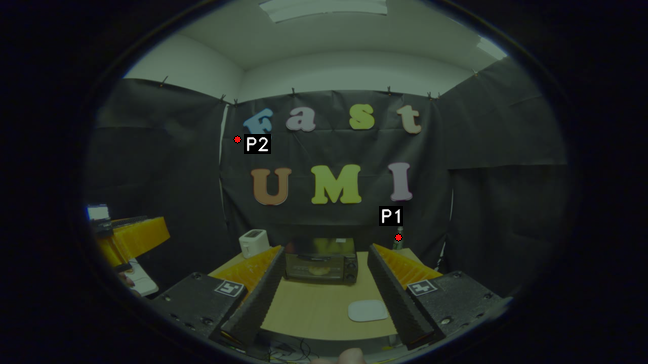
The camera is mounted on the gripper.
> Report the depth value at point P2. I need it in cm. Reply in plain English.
The photo places point P2 at a depth of 106.2cm.
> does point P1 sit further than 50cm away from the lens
Yep.
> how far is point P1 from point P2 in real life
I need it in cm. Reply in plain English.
The actual distance between point P2 and point P1 is close to 136.4cm.
